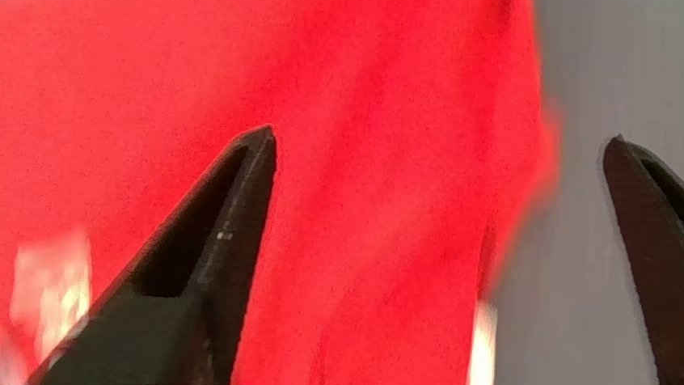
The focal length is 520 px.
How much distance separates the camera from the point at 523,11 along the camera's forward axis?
21.2 centimetres

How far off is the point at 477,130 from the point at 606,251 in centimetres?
7.3

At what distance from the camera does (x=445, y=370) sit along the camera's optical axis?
0.736 feet

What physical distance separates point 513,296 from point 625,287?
0.148 feet

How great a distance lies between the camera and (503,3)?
214mm

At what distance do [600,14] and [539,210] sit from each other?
0.286ft

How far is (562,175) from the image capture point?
0.210 metres

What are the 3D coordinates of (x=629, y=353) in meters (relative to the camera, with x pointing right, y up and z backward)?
(0.117, -0.066, -0.204)

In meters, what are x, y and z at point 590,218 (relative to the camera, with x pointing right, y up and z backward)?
(0.102, -0.011, -0.206)

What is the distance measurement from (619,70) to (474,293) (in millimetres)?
113

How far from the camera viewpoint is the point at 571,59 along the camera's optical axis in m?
0.210

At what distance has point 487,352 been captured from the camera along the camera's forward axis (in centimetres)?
21.9

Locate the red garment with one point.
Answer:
(281, 33)

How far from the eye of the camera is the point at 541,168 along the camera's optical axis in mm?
212

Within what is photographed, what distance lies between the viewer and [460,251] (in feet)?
0.723
